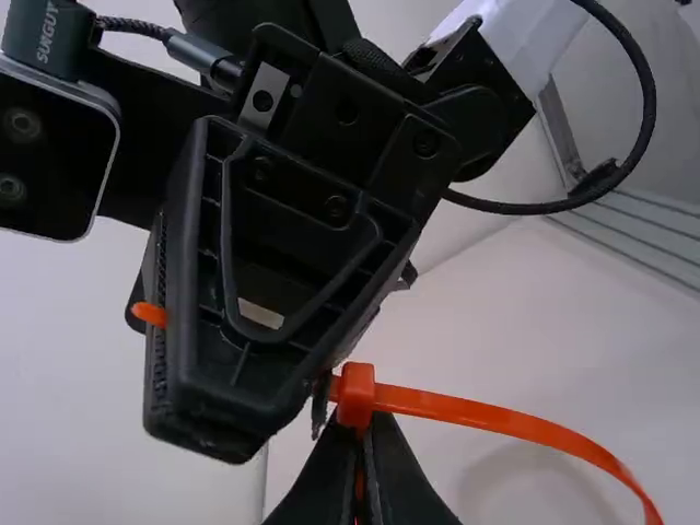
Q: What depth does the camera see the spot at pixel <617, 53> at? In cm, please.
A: 81.2 centimeters
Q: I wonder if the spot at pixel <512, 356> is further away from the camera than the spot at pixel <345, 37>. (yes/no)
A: Yes
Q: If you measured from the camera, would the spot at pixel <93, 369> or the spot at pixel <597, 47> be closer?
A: The spot at pixel <93, 369>
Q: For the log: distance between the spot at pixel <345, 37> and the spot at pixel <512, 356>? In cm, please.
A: 54.1 centimeters
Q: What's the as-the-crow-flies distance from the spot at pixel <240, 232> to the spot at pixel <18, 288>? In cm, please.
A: 53.4 centimeters
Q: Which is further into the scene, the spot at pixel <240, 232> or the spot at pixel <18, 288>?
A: The spot at pixel <18, 288>
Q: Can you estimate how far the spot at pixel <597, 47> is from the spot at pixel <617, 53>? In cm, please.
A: 4.7 centimeters
